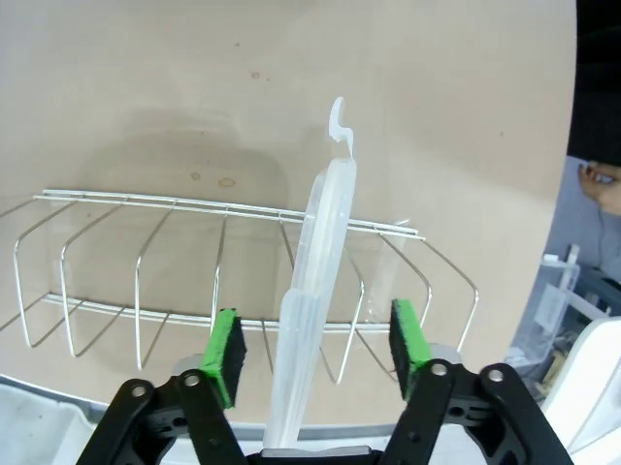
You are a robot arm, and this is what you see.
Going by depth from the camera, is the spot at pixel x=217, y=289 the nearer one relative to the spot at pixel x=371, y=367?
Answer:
Yes
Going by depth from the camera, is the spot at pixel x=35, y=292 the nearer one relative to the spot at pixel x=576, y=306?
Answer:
Yes
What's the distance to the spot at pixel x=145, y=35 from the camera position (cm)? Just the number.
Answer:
20.0
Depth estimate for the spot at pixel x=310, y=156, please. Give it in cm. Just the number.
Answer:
24.7
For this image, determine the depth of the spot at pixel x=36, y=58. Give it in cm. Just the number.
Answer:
18.4
